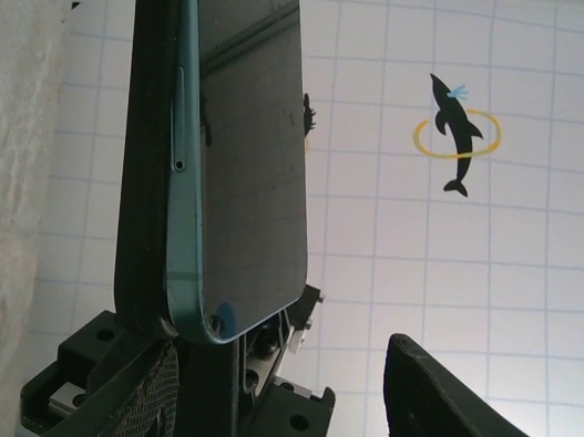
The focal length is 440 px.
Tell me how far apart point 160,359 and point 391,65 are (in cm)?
65.6

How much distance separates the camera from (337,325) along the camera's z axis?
624mm

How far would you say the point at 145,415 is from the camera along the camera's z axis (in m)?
0.07

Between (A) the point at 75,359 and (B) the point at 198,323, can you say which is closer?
(B) the point at 198,323

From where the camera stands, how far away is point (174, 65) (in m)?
0.09

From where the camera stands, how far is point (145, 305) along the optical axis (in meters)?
0.09

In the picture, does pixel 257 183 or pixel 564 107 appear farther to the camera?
pixel 564 107

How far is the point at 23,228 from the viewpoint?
0.48m

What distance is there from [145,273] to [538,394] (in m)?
0.72

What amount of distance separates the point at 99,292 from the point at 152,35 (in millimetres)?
571

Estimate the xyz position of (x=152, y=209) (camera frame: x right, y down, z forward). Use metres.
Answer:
(-0.030, -0.002, 0.092)

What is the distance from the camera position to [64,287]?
1.925ft

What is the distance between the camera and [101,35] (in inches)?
24.29

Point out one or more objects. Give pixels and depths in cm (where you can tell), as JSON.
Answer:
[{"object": "case", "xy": [149, 164], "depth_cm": 9.3}, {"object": "phone", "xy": [249, 131]}]

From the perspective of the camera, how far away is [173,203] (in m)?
0.09

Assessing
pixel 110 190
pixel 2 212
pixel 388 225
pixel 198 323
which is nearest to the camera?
pixel 198 323

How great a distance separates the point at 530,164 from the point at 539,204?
2.44 inches

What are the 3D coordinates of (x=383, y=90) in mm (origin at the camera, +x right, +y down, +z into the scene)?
(138, -193, 654)
